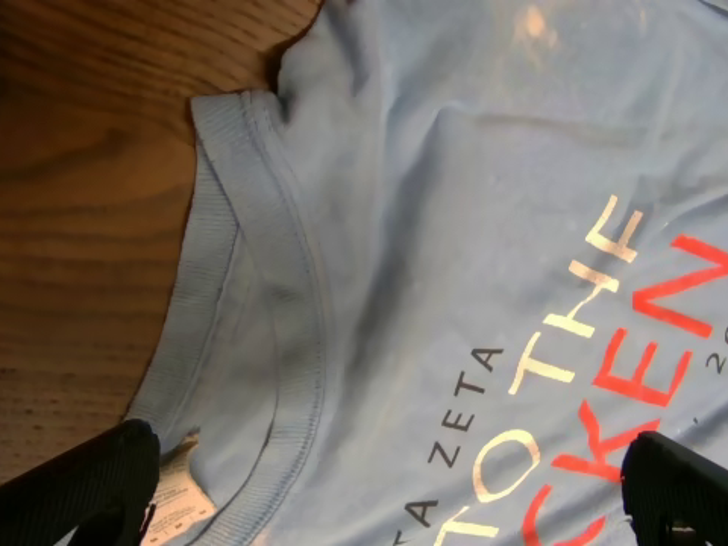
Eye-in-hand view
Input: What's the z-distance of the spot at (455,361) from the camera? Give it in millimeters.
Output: approx. 199 millimeters
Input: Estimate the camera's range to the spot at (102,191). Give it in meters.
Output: approx. 0.151 meters
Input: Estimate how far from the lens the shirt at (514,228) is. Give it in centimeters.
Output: approx. 19.0 centimeters
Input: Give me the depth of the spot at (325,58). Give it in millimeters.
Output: approx. 155 millimeters
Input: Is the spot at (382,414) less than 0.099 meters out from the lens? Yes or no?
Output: no
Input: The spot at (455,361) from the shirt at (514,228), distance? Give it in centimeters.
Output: approx. 5.9 centimeters
